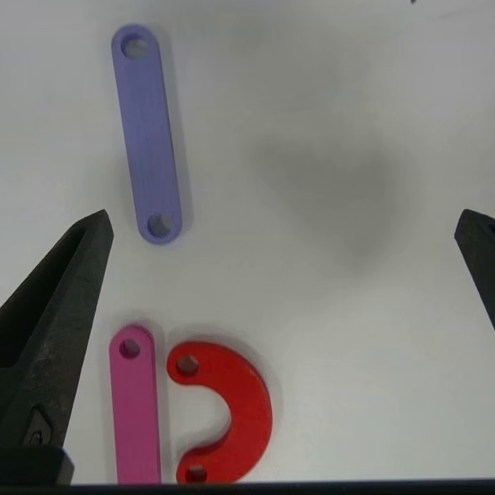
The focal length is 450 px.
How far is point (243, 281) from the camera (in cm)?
19.4
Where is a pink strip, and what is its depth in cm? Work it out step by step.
Location: (131, 348)
Opposite edges: (113, 406), (156, 403)
Size in pixels = sqrt((156 - 113)^2 + (406 - 403)^2) = 43 px
True size: about 1.9 cm
Depth = focal length * true size / size in pixels = 450 * 1.9 / 43 = 19.9 cm
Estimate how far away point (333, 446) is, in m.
0.20
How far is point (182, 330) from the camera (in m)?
0.20
